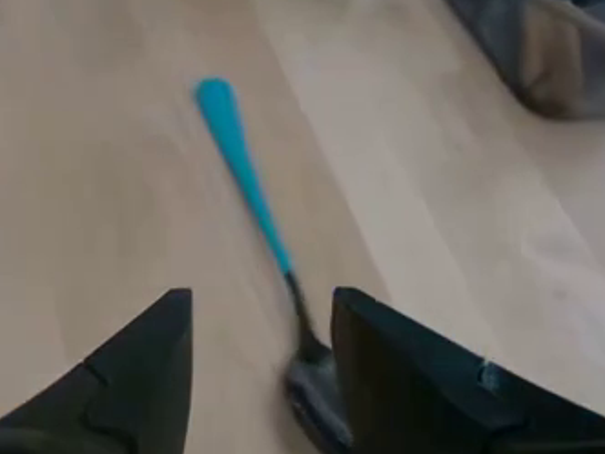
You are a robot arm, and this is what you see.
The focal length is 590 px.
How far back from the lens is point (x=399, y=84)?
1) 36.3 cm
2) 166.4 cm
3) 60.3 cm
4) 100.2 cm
1

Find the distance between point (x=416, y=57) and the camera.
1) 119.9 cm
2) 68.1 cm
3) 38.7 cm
3

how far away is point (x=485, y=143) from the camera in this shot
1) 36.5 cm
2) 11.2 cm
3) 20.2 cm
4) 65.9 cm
1

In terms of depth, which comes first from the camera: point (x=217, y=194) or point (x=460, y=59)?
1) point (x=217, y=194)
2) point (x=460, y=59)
1

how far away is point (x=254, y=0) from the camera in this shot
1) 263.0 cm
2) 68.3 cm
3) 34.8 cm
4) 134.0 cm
3

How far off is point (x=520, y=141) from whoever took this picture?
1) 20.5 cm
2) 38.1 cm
2

